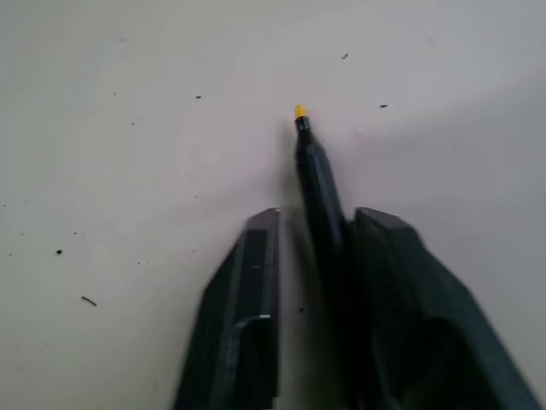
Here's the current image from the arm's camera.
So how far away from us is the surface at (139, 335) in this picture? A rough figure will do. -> 4 inches
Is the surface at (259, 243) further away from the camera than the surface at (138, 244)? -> no
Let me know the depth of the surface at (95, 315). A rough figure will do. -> 4 inches
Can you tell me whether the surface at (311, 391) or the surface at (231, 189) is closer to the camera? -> the surface at (311, 391)
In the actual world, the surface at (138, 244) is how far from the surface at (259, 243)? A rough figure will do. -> 2 inches
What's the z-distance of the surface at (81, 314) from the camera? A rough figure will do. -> 4 inches
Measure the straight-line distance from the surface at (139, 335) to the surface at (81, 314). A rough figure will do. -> 1 inch
